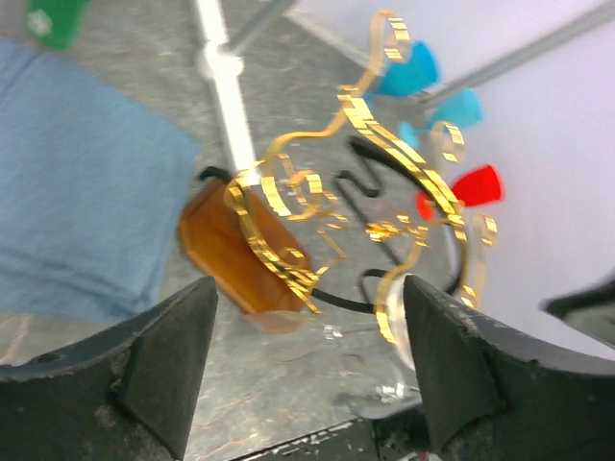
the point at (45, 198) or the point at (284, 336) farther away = The point at (284, 336).
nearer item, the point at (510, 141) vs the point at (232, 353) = The point at (232, 353).
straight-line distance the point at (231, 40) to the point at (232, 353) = 0.407 meters.
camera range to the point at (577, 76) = 0.800 meters.
